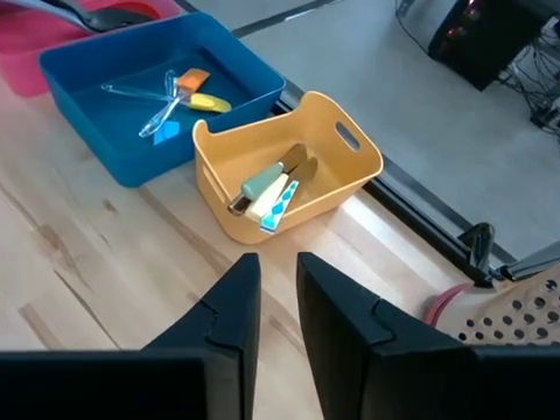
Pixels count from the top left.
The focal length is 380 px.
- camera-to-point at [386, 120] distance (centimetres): 207
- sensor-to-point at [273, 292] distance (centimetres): 41
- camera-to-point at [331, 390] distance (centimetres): 8
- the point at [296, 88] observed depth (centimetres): 201
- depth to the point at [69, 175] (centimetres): 41
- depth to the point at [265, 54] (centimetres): 209
